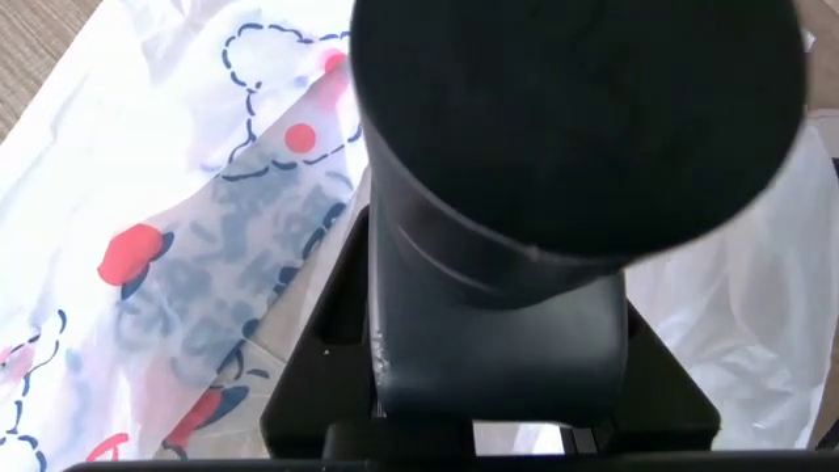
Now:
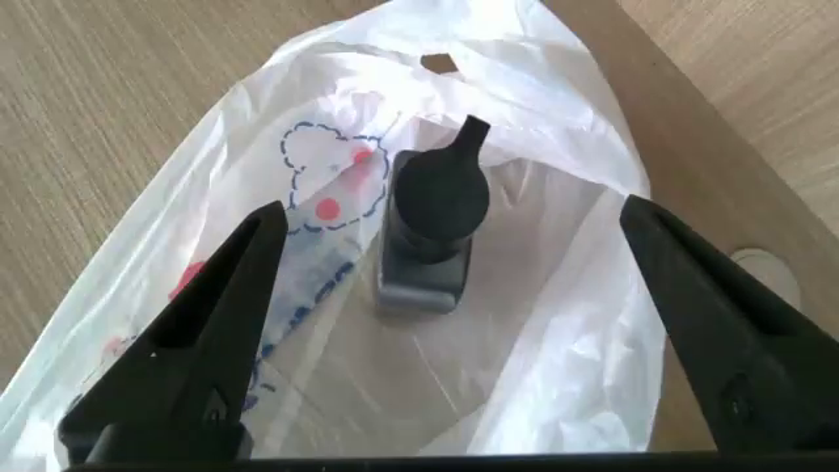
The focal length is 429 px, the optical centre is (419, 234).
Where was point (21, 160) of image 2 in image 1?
out of view
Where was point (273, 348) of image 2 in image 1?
[258, 323]
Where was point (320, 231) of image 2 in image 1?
[295, 167]
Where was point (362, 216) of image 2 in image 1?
[347, 142]
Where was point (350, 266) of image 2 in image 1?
[342, 208]
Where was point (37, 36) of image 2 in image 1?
out of view
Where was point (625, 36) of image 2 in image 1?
out of view
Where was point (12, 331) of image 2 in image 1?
out of view
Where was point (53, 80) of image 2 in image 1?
out of view
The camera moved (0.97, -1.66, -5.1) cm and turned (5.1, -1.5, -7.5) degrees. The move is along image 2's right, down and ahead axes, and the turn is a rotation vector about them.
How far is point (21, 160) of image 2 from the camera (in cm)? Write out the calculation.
In image 1: out of view, so can't triangulate
Estimated depth ≈ 22.9 cm
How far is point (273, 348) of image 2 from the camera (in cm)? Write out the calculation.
In image 1: (258, 323)
Lens distortion: small
With the camera's turn undone = (258, 323) rotated by (-5.1, 1.5, 7.5) degrees = (255, 341)
Parallax in x = 255 − 273 = -18 px
Pixels from centre = 255 − 419 = -164 px
Depth = (focal length × move right − pixels from centre × move ahead) ÷ parallax = (429 × 0.97 − (-164) × (-5.1)) ÷ (-18) = (416.13 − 836.4) ÷ (-18) = -420.27 ÷ (-18) = 23.3 cm
